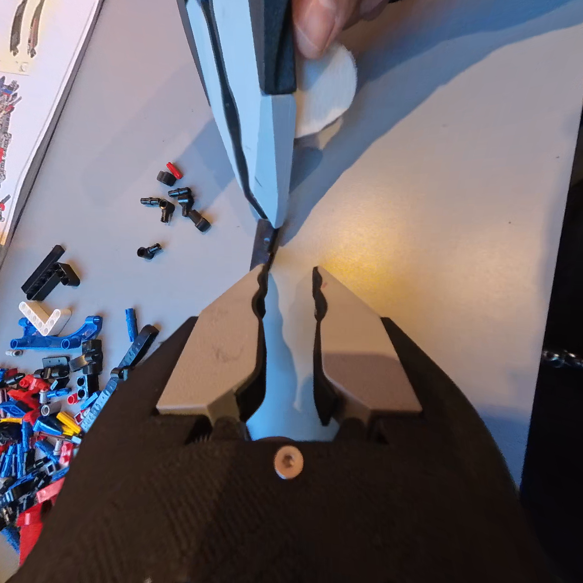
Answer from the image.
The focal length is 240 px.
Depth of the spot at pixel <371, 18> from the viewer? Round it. Depth: 0.13 metres.
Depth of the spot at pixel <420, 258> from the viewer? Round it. Depth: 0.14 metres.
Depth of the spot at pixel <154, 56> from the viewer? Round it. Depth: 0.20 metres.
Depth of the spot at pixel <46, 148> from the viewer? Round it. Depth: 0.22 metres.
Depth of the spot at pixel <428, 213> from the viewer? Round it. Depth: 0.14 metres.
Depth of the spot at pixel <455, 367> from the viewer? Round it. Depth: 0.13 metres.
